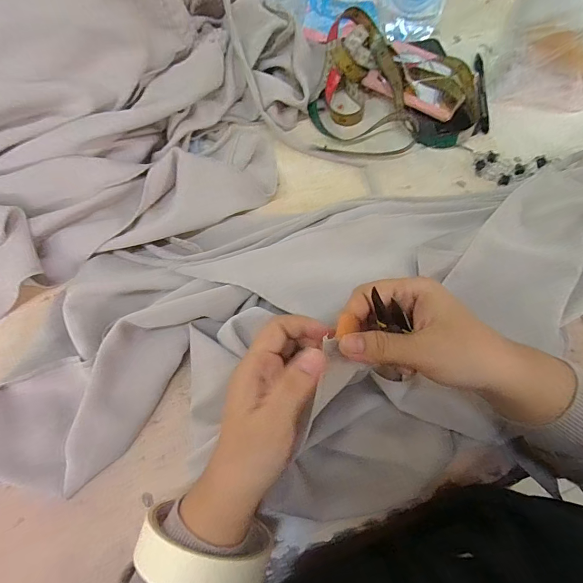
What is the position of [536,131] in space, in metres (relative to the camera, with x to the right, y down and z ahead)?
(0.308, -0.196, 0.459)

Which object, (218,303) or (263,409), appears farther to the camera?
(218,303)

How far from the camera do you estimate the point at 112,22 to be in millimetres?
393

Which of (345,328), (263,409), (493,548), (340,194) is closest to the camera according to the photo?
(263,409)

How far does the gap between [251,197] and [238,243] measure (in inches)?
2.31

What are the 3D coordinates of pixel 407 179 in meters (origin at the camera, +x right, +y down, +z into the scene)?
(0.133, -0.126, 0.418)

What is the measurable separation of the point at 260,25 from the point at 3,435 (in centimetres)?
51.2

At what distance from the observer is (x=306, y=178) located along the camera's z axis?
0.423 meters

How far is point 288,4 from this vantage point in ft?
1.778

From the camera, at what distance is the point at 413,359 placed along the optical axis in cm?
20.5

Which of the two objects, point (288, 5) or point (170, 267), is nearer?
point (170, 267)

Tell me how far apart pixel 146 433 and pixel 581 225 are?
441mm

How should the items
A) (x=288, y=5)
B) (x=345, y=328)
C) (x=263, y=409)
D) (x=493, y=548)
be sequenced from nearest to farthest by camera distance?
(x=263, y=409), (x=345, y=328), (x=493, y=548), (x=288, y=5)

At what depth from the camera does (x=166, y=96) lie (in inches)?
16.40

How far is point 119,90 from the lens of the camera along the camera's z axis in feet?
1.325

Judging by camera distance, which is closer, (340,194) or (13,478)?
(13,478)

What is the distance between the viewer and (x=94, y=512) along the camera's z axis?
0.919 ft

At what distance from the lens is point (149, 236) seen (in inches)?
14.66

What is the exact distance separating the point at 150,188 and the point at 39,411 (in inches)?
9.08

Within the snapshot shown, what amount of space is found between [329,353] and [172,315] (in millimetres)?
155

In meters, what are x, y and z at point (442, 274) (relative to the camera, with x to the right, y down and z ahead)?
(0.140, -0.014, 0.326)

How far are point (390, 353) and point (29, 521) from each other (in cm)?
32.2

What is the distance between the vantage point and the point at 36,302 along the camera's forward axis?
1.161 feet
